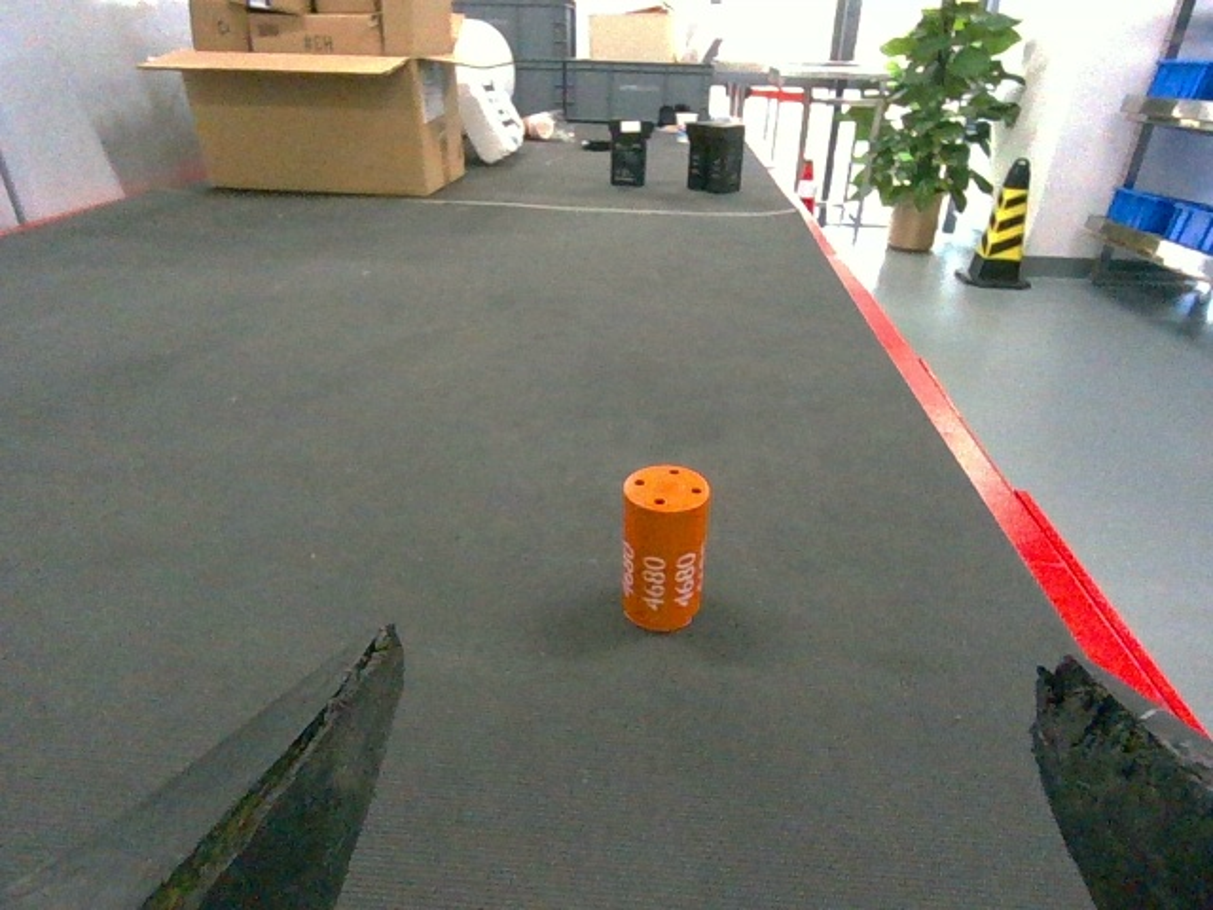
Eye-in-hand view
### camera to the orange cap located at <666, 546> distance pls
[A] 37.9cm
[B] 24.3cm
[A]

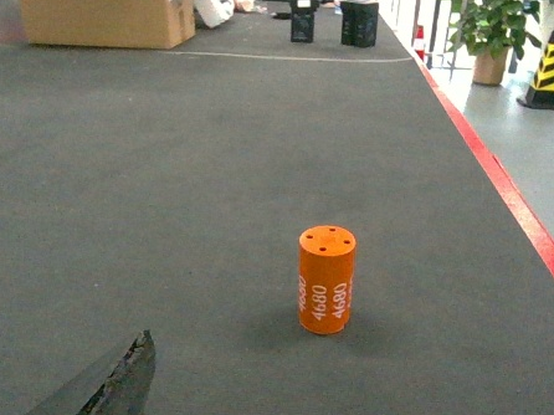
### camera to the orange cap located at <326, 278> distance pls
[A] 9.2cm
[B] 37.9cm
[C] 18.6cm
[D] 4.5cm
[B]

